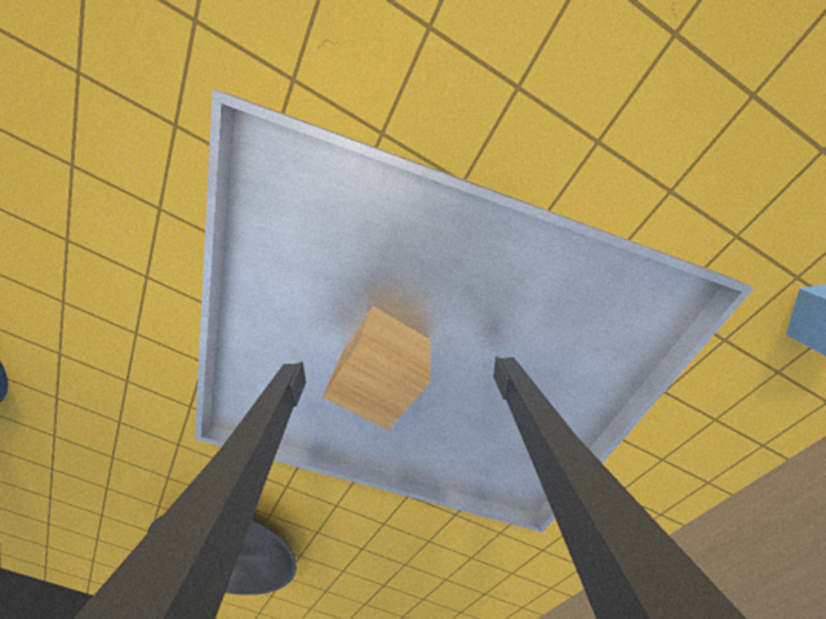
From the wrist cam's viewpoint, getting the tool on the tray at (444, 281) means going up.
From the wrist cam's viewpoint, getting the tool on the surface at (573, 121) means going up.
From the wrist cam's viewpoint, getting the tool on the surface at (208, 21) means going up.
From the wrist cam's viewpoint, getting the tool on the surface at (173, 18) means going up.
The gap from the gripper tips to the block at (381, 370) is around 1.9 cm.
